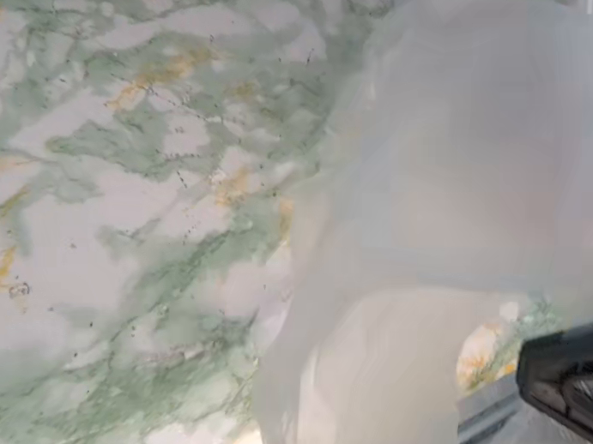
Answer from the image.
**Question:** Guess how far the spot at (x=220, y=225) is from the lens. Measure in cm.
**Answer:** 40.7 centimetres.

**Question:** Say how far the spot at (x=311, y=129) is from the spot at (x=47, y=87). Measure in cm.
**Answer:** 17.3 centimetres.

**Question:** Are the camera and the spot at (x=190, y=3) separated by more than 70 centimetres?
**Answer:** No.

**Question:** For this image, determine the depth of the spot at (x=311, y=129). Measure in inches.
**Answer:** 17.4 inches.

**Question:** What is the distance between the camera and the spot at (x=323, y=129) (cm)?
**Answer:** 44.8 centimetres.

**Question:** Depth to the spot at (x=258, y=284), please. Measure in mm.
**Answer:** 419 millimetres.

